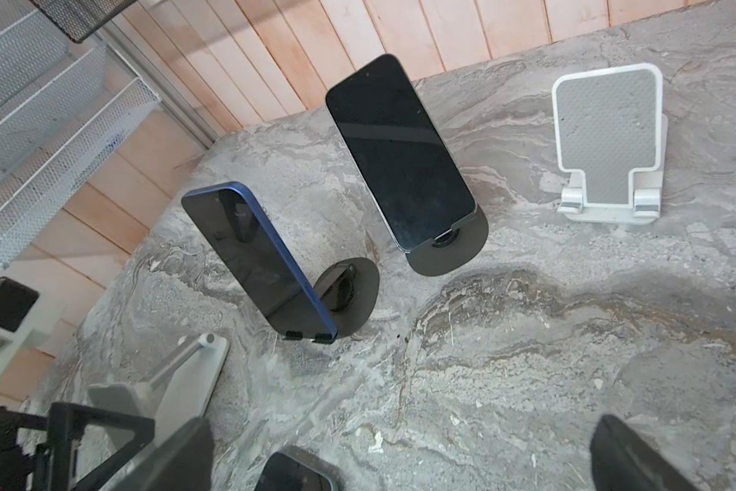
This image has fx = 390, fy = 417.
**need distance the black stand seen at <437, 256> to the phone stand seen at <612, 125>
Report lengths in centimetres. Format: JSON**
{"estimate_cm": 17.2}

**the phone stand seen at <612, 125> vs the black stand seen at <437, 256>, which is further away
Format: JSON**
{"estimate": "black stand"}

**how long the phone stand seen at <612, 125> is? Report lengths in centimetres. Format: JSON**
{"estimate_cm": 10.6}

